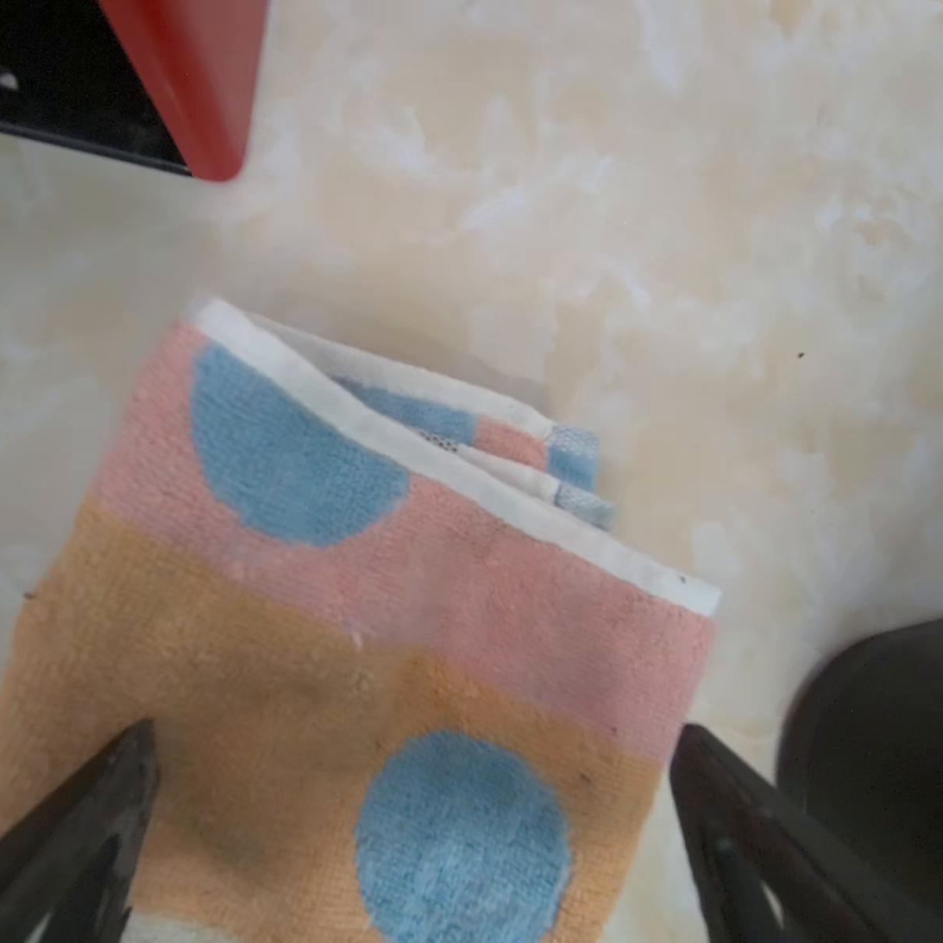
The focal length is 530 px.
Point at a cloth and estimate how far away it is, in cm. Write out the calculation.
Position in the image: (405, 662)
Opposite edges: (45, 575), (656, 784)
Size in pixels = sqrt((656 - 45)**2 + (784 - 575)**2) = 646 px
Physical size ~ 12.0 cm
Distance from the camera = focal length * physical size / size in pixels = 530 * 12.0 / 646 = 9.8 cm
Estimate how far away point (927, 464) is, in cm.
17.1
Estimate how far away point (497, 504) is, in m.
0.105
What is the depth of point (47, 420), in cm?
12.4
